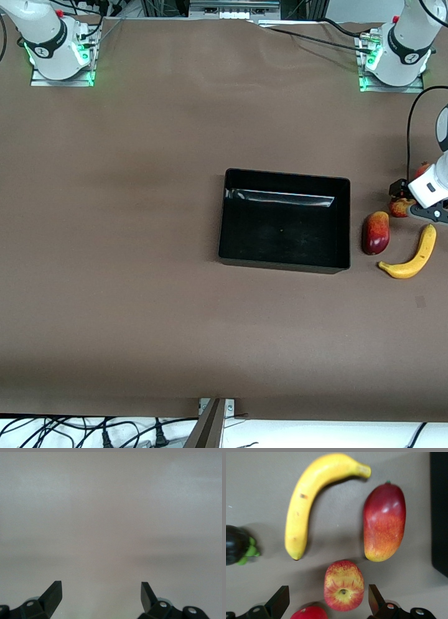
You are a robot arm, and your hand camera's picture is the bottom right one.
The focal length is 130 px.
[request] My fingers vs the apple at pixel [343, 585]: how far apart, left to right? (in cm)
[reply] right by 1.8
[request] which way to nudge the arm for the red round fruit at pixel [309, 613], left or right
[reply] left
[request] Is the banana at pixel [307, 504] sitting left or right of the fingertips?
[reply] left
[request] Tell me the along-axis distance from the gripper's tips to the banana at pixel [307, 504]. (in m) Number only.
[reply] 0.044
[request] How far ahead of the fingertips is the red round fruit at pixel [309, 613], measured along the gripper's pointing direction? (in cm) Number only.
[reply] 5.7
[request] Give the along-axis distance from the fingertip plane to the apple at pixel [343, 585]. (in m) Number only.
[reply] 0.028
